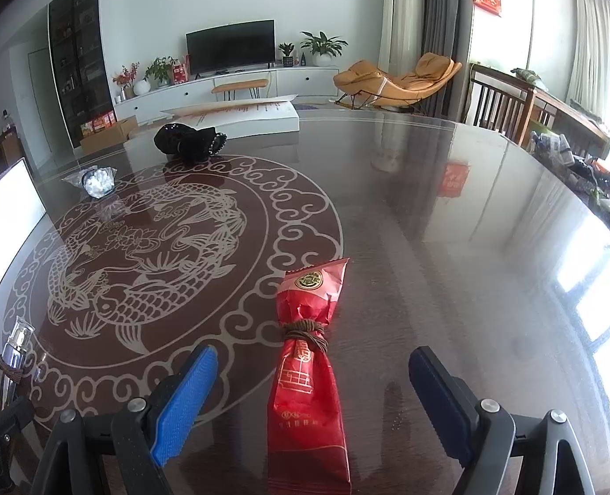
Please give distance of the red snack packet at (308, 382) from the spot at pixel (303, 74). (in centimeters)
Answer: 280.7 centimeters
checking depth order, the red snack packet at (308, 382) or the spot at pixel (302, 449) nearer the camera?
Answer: It's the spot at pixel (302, 449).
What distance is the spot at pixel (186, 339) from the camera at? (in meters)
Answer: 0.137 meters from the camera.
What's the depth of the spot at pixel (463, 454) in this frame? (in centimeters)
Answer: About 4.8 centimeters.
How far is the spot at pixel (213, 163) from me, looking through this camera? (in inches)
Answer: Its depth is about 12.0 inches.
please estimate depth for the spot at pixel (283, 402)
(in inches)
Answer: Its depth is about 3.5 inches.
